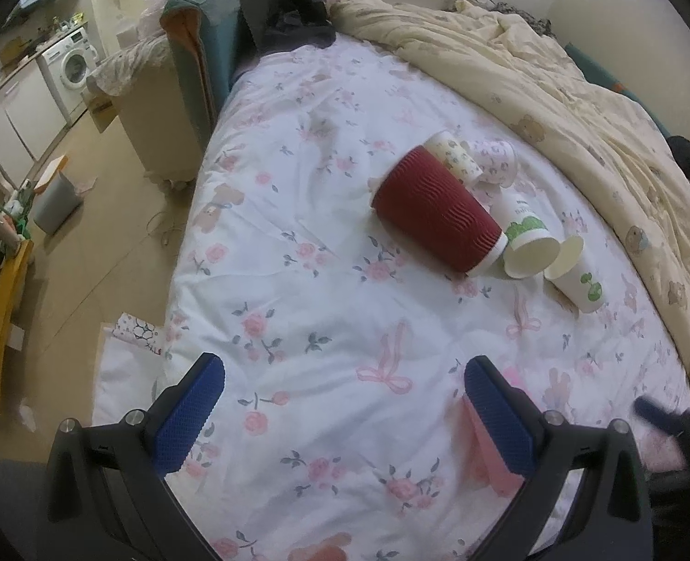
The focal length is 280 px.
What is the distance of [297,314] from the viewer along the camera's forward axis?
0.796 ft

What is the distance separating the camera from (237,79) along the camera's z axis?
0.389m

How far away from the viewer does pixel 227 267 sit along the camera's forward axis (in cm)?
24.1

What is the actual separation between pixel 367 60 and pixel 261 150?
0.412 metres

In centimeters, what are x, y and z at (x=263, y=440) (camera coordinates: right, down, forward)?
(-6.1, 12.1, 18.3)

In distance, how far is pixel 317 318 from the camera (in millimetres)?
244

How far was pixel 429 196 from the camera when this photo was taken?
0.789ft

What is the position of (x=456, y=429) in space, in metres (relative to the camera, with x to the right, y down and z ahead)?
(0.097, 0.130, 0.210)

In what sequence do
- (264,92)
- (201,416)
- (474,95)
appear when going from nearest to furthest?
(201,416)
(264,92)
(474,95)

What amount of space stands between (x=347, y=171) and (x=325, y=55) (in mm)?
404

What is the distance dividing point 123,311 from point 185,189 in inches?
19.29

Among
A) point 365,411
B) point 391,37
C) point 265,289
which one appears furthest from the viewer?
point 391,37

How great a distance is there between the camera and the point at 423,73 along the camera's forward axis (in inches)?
19.95

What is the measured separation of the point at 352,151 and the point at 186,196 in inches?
31.44

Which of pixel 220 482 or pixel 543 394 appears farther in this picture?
pixel 543 394

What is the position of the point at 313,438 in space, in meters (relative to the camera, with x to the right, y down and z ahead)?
(-0.023, 0.121, 0.192)

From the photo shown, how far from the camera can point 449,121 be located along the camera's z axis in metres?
0.421

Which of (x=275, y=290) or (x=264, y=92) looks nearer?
(x=275, y=290)

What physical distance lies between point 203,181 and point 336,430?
312mm

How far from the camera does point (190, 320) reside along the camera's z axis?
0.216 metres

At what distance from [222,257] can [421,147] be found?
215 millimetres

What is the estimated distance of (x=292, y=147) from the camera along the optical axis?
331 millimetres

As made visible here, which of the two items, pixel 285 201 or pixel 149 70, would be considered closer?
pixel 285 201
